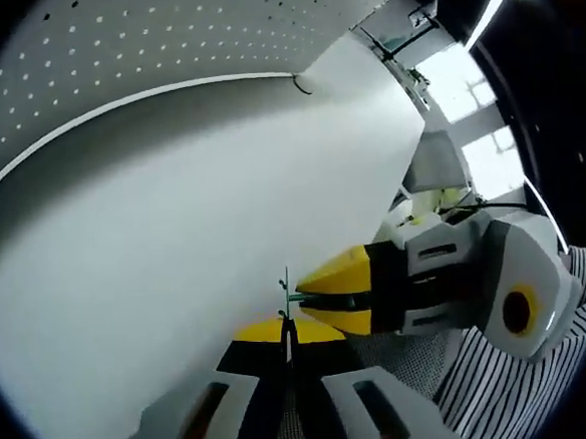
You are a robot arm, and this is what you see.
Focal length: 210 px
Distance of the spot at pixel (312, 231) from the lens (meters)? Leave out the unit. 0.29
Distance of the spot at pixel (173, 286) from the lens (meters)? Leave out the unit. 0.17
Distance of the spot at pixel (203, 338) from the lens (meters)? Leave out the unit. 0.17
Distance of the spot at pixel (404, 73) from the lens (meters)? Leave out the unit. 2.21
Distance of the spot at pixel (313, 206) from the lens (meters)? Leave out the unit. 0.30
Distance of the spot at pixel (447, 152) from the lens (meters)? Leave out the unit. 0.98
